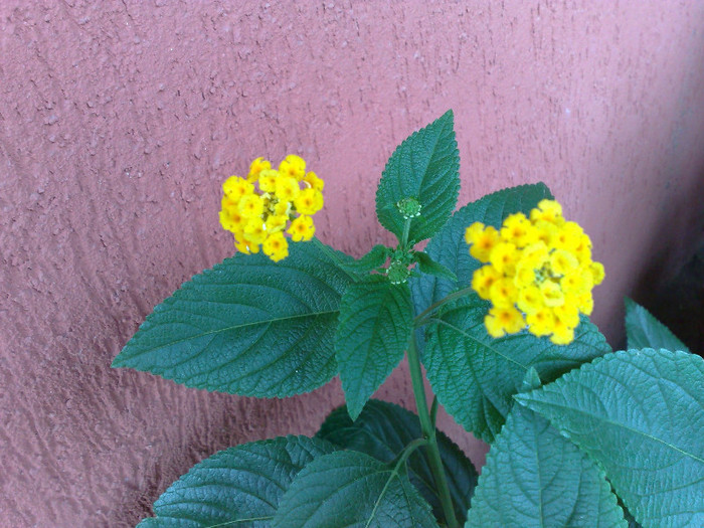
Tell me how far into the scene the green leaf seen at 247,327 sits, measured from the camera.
Approx. 22.4 centimeters.
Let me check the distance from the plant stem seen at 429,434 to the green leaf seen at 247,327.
Approx. 6.5 centimeters.
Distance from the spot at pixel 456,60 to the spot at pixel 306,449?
Approx. 15.5 centimeters.
